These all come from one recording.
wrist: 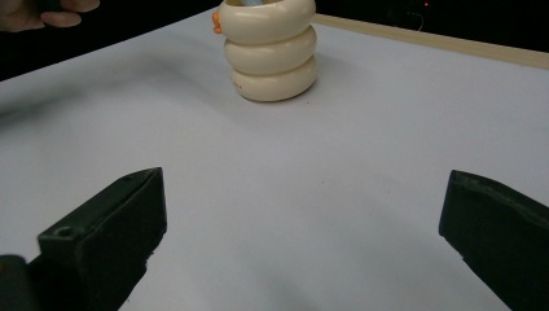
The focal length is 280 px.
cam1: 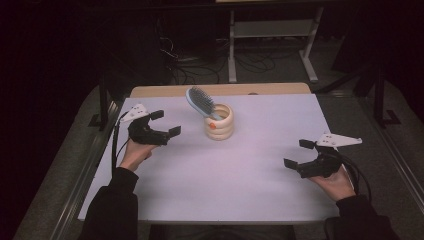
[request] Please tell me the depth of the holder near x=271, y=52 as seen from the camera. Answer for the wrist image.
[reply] 0.277 m
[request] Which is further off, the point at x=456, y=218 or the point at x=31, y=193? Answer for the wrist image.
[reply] the point at x=31, y=193
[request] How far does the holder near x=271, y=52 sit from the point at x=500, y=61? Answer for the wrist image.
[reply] 0.267 m
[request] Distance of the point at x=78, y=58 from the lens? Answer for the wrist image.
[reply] 0.524 m
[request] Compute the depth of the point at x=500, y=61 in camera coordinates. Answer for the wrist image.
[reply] 0.322 m
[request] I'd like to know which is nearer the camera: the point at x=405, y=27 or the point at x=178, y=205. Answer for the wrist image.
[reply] the point at x=178, y=205
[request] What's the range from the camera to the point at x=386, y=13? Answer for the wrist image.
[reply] 1.315 m
